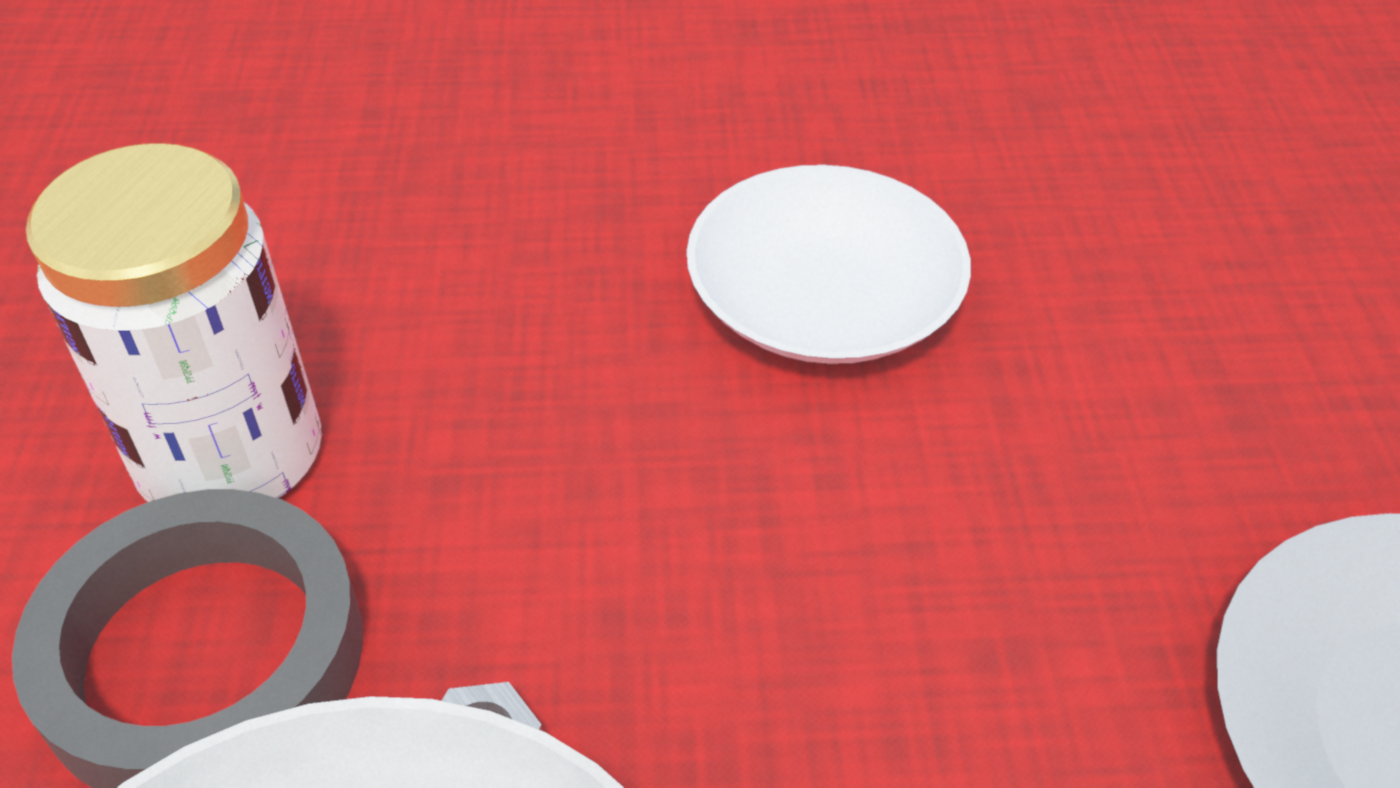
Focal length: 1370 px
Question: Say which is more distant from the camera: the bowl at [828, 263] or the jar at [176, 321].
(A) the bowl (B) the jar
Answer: A

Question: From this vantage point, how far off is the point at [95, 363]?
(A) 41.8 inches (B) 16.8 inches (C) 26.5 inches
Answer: B

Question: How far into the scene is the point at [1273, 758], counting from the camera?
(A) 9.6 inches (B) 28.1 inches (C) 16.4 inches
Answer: C

